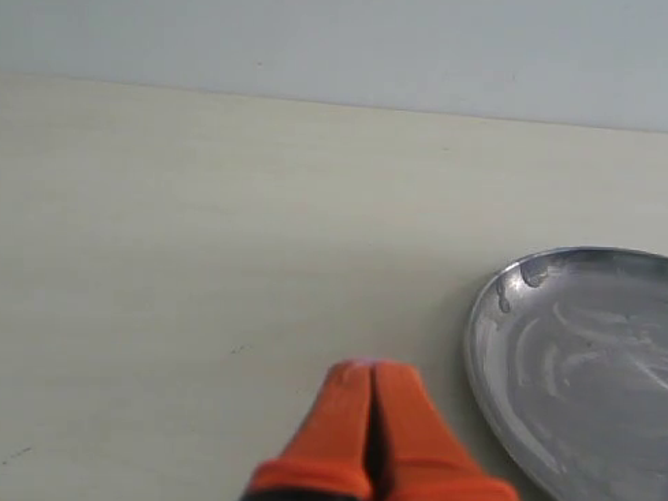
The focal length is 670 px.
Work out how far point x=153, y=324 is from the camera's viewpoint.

0.384 metres

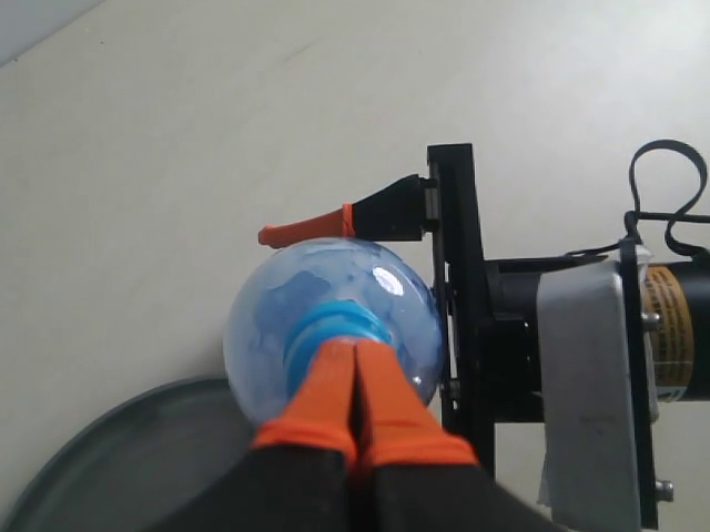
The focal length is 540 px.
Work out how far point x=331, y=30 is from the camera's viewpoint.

0.438 metres

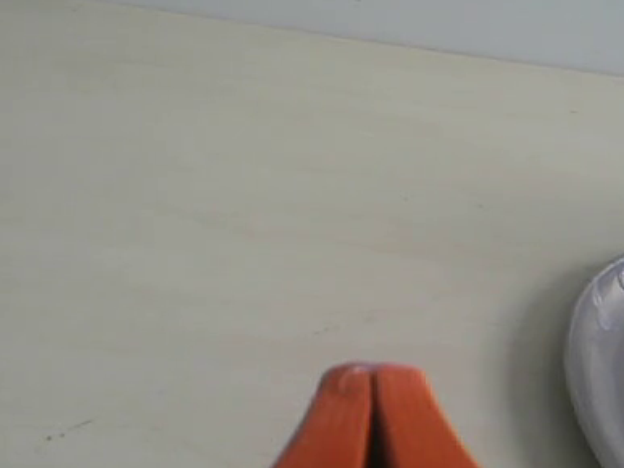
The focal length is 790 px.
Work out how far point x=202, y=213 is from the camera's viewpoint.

0.440 metres

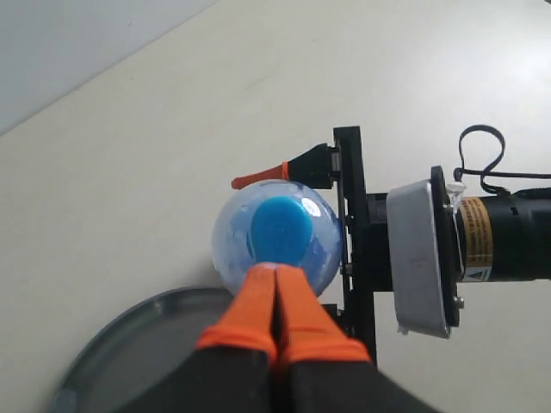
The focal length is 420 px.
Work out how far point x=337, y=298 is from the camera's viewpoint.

0.433 metres

